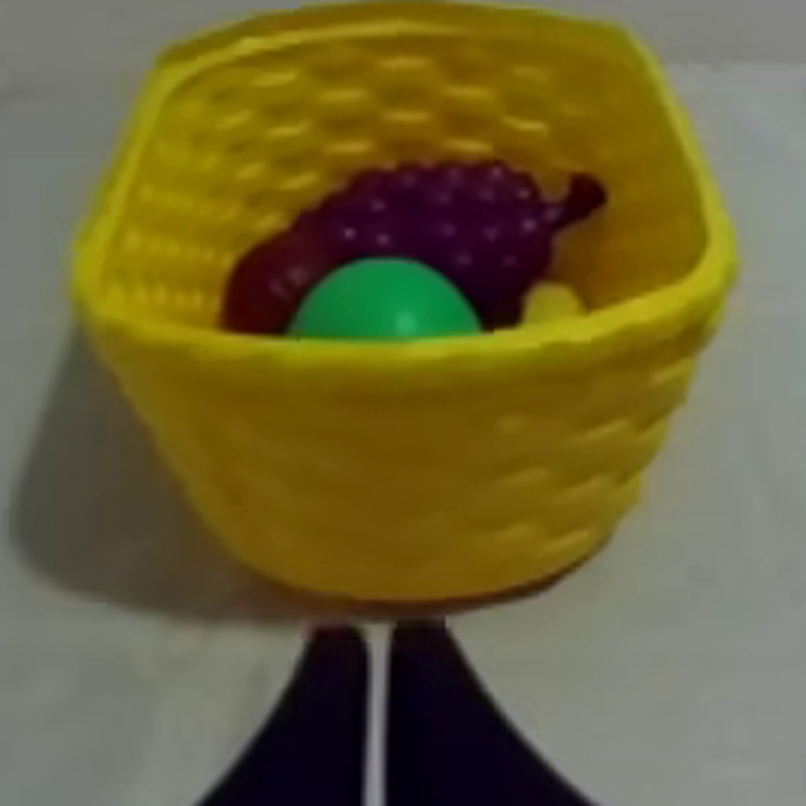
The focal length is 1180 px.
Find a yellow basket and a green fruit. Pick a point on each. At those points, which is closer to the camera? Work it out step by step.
Yellow basket: pixel (392, 468), depth ≈ 32.1 cm
Green fruit: pixel (380, 301), depth ≈ 39.8 cm
Comparison: 32.1 < 39.8
Closer: yellow basket
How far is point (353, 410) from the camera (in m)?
0.30
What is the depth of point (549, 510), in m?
0.35
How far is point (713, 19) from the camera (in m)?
0.64
